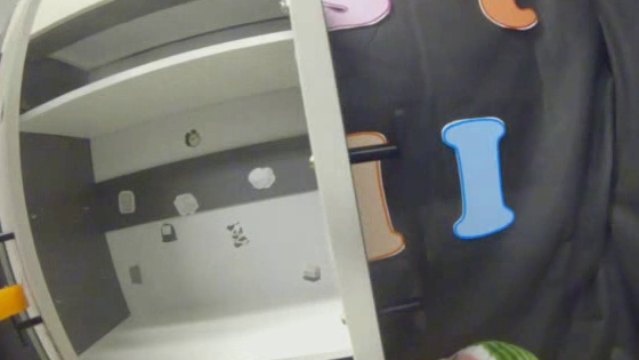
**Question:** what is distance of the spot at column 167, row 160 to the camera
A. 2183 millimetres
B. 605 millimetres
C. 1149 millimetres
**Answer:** B.

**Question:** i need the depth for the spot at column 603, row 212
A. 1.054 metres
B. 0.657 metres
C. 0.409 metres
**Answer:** B.

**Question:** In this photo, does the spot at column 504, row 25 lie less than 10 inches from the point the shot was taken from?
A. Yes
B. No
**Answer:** B.

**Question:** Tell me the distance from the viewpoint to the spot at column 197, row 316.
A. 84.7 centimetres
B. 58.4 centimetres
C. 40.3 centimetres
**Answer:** B.

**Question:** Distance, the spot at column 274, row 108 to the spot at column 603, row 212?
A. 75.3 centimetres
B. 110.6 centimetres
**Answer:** A.

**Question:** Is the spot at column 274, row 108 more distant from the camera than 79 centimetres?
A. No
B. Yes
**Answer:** A.

